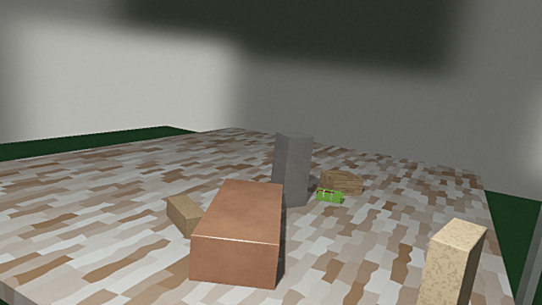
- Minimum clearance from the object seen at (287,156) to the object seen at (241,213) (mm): 33 mm
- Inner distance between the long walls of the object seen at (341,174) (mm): 67 mm
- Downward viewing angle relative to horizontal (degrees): 12 degrees
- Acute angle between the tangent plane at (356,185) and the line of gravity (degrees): 0 degrees
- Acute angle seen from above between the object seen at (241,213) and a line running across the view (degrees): 87 degrees
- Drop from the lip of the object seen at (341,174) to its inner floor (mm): 39 mm
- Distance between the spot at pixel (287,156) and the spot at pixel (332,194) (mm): 166 mm
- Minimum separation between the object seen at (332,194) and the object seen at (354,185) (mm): 37 mm
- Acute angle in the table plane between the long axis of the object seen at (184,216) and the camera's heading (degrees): 35 degrees
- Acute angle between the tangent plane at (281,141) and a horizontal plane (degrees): 90 degrees
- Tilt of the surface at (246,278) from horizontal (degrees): 90 degrees
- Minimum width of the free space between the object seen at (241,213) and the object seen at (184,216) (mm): 5 mm
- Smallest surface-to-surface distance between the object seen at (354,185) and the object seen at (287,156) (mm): 107 mm
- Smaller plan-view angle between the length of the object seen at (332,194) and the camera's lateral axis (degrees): 12 degrees
